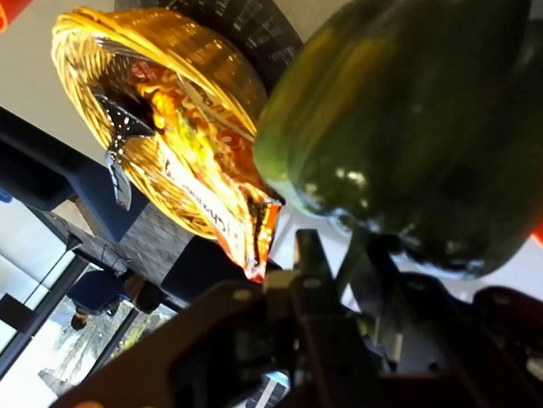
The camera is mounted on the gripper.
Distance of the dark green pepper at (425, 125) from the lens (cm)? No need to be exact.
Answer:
12 cm
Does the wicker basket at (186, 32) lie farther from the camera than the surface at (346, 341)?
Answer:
Yes
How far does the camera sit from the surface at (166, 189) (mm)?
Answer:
417 mm
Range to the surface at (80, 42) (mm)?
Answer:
307 mm
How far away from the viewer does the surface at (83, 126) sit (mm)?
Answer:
576 mm
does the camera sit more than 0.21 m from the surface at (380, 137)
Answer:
No
